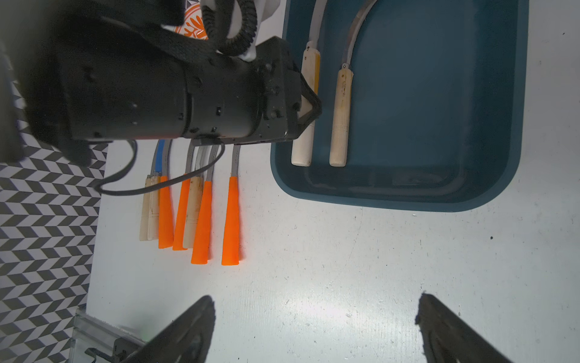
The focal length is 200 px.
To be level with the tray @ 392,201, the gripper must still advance 110 millimeters.
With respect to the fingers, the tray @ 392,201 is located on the right.
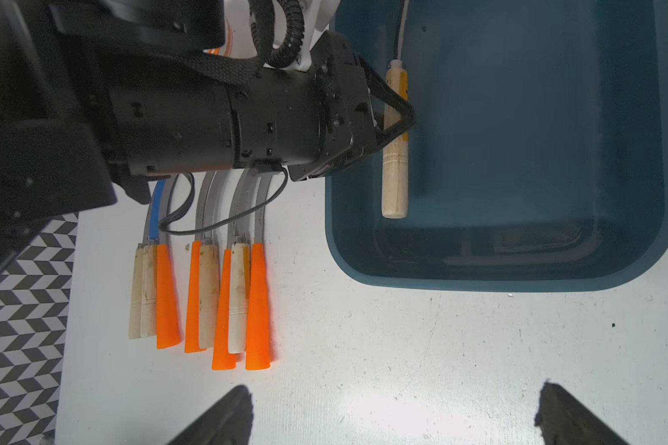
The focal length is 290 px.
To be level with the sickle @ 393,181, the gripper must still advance 193 millimeters.
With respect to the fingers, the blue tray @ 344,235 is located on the left.
